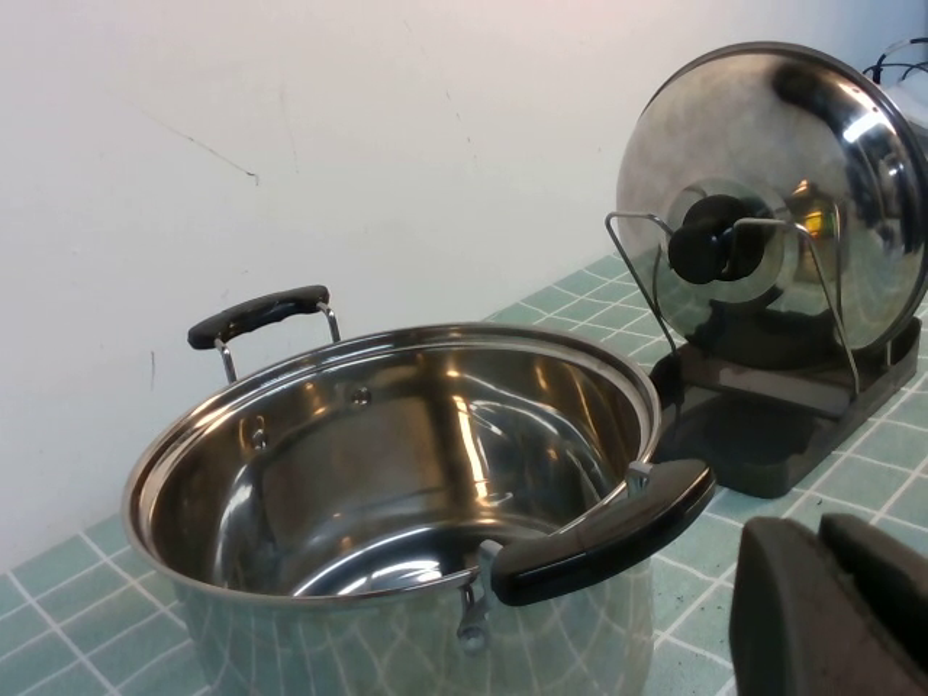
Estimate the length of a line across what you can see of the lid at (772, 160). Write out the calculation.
True size ≈ 21.2 cm
Endpoints: (772, 44), (772, 367)
Size in the image = 367 − 44 = 323 px
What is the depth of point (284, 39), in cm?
62.5
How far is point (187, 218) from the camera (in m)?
0.612
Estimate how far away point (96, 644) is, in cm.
50.5
